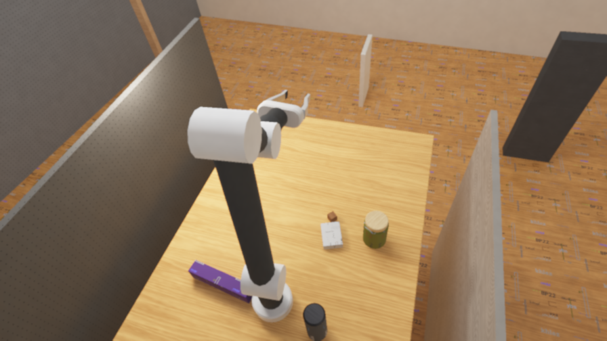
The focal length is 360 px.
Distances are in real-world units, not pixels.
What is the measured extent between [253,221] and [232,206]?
2.20 inches

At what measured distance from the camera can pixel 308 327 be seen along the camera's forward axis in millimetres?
837

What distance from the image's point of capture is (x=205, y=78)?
136.9cm

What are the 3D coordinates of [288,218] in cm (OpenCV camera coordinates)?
(-4.7, 15.6, 115.5)

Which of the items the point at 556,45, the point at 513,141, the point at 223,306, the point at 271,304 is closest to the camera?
the point at 271,304

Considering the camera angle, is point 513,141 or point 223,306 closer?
point 223,306

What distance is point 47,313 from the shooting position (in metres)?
0.89

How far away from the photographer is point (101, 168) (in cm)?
96.7

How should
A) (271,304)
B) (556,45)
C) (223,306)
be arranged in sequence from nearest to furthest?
(271,304)
(223,306)
(556,45)

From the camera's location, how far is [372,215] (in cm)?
100.8

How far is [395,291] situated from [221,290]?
486 millimetres

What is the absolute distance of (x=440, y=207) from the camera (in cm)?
215.6

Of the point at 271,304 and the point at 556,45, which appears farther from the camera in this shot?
the point at 556,45

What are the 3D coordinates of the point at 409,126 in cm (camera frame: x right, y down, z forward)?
(77.3, -31.8, 261.1)

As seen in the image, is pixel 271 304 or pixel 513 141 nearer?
pixel 271 304

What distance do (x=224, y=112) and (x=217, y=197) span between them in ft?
2.42

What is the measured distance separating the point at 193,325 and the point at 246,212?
0.50m

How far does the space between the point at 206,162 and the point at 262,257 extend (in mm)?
826

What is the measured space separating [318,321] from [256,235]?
0.906 feet

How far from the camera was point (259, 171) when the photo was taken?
1.29 m

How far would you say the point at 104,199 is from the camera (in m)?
0.99

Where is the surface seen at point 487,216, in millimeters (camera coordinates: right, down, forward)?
(510, 129, 993)

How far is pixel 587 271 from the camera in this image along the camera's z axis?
1.84 metres
